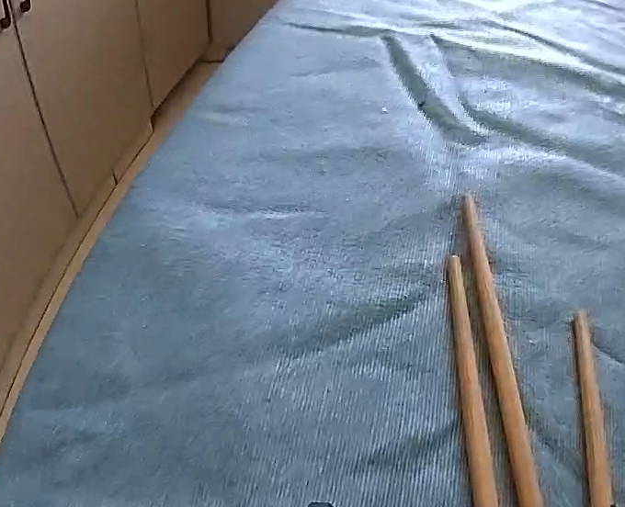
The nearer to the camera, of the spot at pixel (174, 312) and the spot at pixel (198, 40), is the spot at pixel (174, 312).
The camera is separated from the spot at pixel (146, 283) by 0.21 m.
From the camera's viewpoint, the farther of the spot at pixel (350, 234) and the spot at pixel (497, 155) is the spot at pixel (497, 155).
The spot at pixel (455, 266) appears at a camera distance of 0.21 m.
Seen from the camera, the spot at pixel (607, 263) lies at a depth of 0.22 m.
